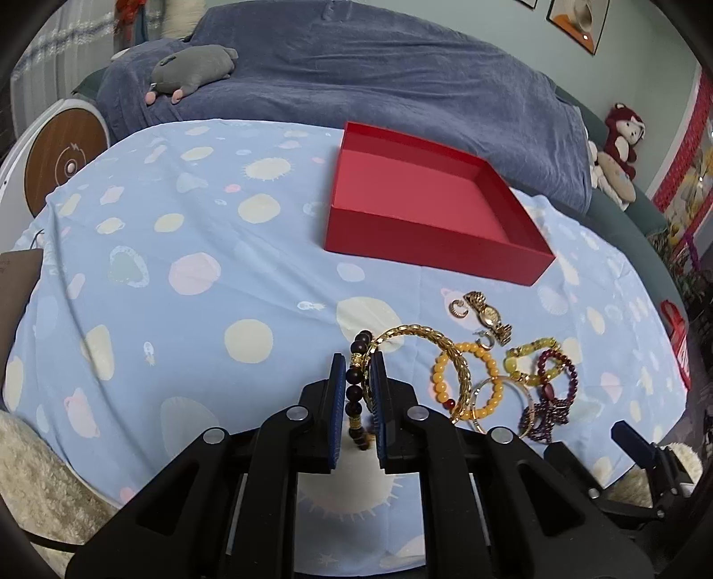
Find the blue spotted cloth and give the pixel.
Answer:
(178, 276)

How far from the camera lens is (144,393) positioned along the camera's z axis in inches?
5.09

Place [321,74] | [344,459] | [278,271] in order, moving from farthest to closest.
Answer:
[321,74] > [278,271] > [344,459]

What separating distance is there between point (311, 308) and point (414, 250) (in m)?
0.10

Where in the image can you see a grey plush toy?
(192, 71)

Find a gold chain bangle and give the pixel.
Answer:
[419, 338]

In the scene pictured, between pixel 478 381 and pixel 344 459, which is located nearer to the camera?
pixel 344 459

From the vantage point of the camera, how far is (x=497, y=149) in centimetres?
86.3

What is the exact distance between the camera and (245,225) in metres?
0.24

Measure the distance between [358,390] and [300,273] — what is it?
0.12 m

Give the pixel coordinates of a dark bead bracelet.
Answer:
(355,392)

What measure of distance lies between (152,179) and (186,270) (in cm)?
19.7

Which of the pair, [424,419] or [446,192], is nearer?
[424,419]

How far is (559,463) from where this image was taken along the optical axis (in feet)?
0.31

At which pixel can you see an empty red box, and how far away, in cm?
[427, 200], 34.0 cm

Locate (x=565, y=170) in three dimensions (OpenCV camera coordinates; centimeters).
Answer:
(100.1, -57.0, 94.1)

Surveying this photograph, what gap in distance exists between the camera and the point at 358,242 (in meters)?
0.23

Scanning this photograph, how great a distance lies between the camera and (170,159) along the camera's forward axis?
0.988ft

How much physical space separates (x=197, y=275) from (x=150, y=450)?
141 mm

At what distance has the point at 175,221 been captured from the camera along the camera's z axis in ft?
0.75

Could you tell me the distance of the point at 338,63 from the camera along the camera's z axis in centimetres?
91.8

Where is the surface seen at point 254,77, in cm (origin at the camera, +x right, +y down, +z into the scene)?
(-46.6, -96.2, 90.5)

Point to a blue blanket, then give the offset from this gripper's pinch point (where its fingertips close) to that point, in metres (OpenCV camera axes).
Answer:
(379, 80), offset (0.100, -0.957, 0.819)
